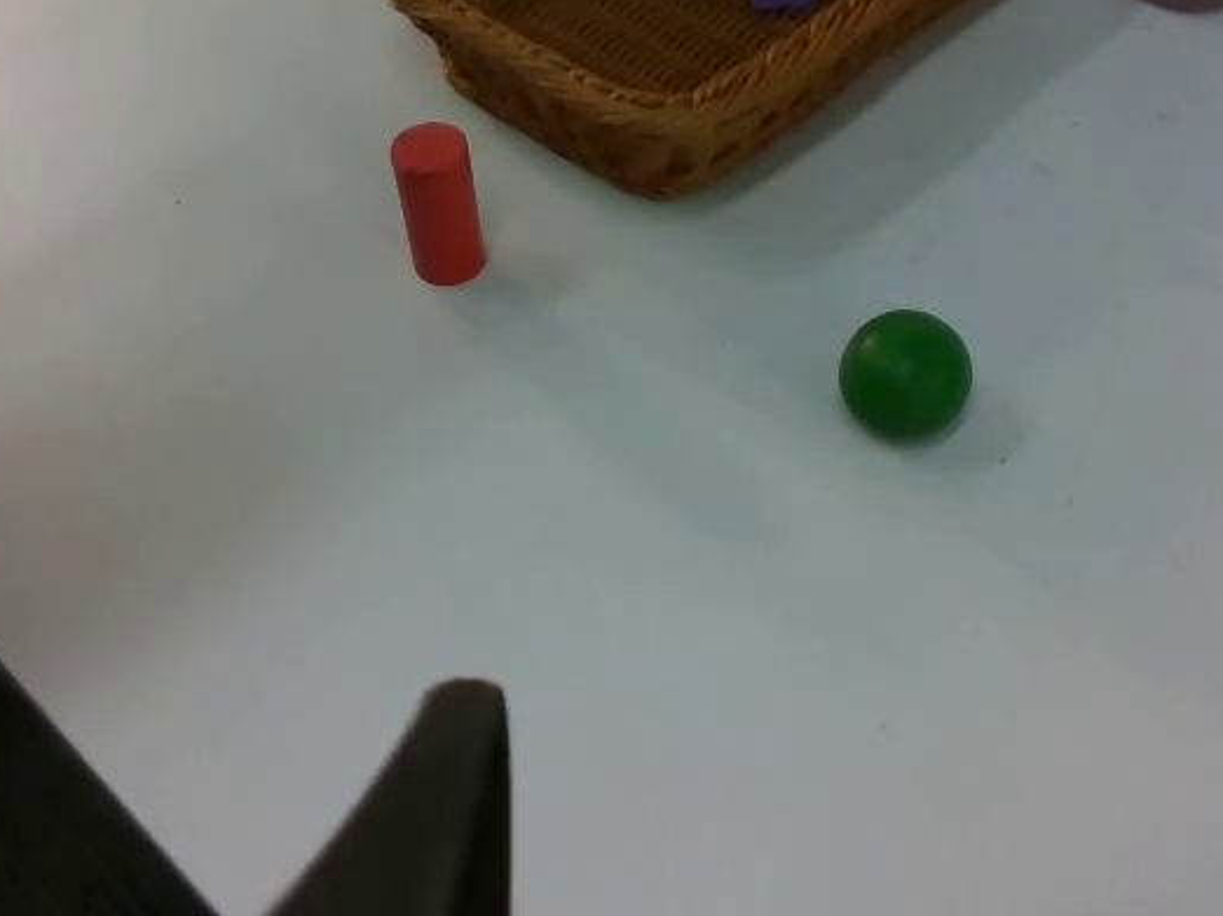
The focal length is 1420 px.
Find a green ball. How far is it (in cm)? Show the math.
Position in the image: (907, 366)
Edges: (839, 374), (971, 374)
Span in the image = 971 − 839 = 132 px
Physical span ≈ 4.3 cm
Depth = focal length × physical span / span in the image = 1420 × 4.3 / 132 = 46.3 cm
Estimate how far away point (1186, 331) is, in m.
0.526
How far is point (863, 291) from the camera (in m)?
0.548
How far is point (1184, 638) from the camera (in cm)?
44.4
